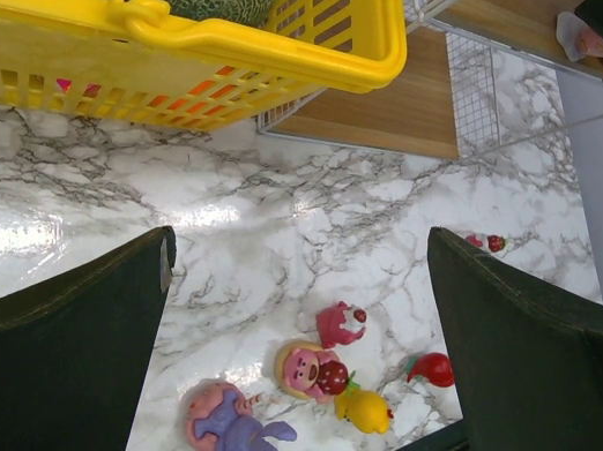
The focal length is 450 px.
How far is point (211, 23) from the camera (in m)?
0.198
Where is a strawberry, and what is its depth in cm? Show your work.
Location: (332, 381)
Edge pixels: (329, 393), (337, 362)
Span in pixels = √((337 - 329)² + (393 - 362)²) = 32 px
Actual span ≈ 2.8 cm
Distance = focal length · actual span / span in pixels = 450 · 2.8 / 32 = 39.4 cm
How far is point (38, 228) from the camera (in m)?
0.358
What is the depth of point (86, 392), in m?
0.094
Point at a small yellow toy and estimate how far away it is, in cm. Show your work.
Location: (365, 410)
Edge pixels: (355, 424), (373, 391)
Span in pixels = √((373 - 355)² + (424 - 391)²) = 38 px
Actual span ≈ 3.5 cm
Distance = focal length · actual span / span in pixels = 450 · 3.5 / 38 = 41.4 cm
